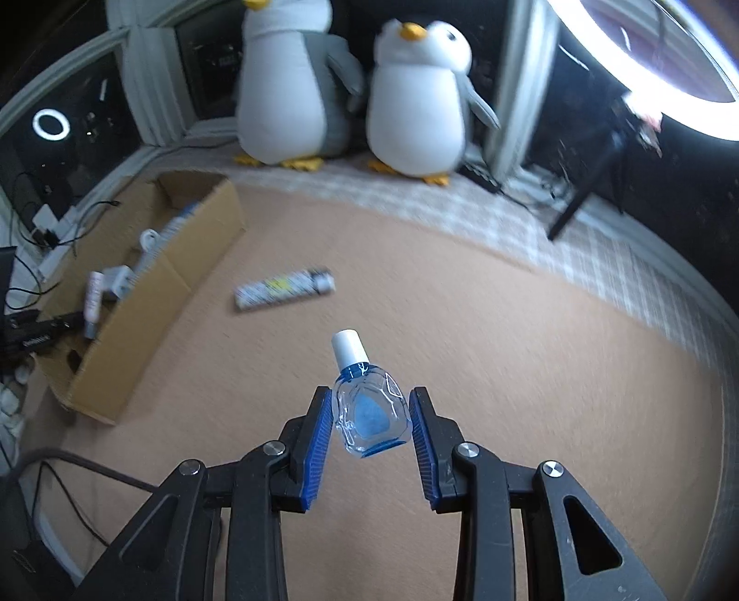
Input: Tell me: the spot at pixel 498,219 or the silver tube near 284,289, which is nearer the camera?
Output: the silver tube near 284,289
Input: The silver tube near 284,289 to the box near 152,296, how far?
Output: 11.6 centimetres
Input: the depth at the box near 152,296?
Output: 18.5 centimetres
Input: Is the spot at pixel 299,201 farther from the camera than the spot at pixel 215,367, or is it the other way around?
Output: the spot at pixel 299,201
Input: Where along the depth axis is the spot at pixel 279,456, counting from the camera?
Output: 6.7 centimetres
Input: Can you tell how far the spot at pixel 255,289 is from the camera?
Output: 22.7 centimetres
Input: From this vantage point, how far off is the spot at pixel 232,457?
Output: 16.1 centimetres
